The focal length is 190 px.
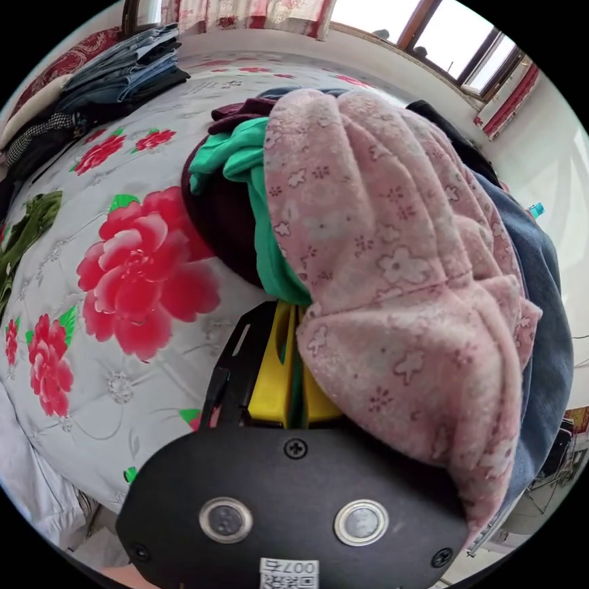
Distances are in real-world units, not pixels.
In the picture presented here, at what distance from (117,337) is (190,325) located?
92 mm

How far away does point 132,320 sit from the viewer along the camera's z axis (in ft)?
0.513

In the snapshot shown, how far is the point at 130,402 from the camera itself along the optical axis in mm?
130

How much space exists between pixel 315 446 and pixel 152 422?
19.0cm

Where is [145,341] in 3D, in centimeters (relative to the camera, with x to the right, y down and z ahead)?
(-15.1, 4.7, 15.4)

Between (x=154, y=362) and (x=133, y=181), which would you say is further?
(x=133, y=181)

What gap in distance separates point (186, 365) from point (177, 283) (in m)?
0.084

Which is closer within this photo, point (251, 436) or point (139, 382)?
point (251, 436)

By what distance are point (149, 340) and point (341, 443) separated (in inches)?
7.66

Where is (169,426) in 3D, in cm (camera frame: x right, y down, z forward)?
(-12.0, 12.8, 13.3)

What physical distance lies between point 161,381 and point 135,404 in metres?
0.044

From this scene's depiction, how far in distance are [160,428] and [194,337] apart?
0.336 feet

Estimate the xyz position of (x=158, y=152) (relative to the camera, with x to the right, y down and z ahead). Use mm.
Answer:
(-246, -266, 238)

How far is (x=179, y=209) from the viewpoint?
0.206 m

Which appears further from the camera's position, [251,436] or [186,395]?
[186,395]

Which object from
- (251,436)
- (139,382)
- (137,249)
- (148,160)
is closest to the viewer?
(251,436)

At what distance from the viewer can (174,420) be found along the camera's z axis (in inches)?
5.38

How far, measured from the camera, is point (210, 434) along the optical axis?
0.145ft

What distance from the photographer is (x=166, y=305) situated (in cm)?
16.9

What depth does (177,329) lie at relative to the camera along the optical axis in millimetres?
165

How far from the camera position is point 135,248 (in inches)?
7.06

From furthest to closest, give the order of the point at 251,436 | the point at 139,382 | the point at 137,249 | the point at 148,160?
the point at 148,160, the point at 137,249, the point at 139,382, the point at 251,436

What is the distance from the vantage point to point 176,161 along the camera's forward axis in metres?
0.235
